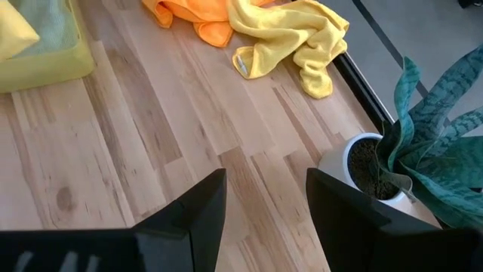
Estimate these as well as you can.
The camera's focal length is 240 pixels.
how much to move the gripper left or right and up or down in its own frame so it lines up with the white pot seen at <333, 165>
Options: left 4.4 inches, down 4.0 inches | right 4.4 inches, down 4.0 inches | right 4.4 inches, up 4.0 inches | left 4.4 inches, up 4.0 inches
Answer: right 4.4 inches, down 4.0 inches
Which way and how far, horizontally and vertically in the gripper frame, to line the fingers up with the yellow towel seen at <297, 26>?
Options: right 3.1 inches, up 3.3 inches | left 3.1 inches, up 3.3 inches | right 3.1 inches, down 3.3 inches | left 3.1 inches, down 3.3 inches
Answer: right 3.1 inches, up 3.3 inches
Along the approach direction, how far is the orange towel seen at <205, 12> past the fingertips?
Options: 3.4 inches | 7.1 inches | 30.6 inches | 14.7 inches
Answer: 14.7 inches
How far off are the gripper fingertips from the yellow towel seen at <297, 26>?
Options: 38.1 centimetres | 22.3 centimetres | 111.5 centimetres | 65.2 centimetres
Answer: 38.1 centimetres
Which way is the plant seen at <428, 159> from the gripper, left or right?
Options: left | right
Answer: right
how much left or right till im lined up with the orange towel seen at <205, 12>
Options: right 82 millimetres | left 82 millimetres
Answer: left 82 millimetres
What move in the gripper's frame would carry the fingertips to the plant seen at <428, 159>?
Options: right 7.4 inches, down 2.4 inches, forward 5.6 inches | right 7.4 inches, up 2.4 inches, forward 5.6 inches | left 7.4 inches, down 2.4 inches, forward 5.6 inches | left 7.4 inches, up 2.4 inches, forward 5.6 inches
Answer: right 7.4 inches, down 2.4 inches, forward 5.6 inches
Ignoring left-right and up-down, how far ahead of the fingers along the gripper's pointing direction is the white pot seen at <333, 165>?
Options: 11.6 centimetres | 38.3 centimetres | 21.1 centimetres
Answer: 21.1 centimetres
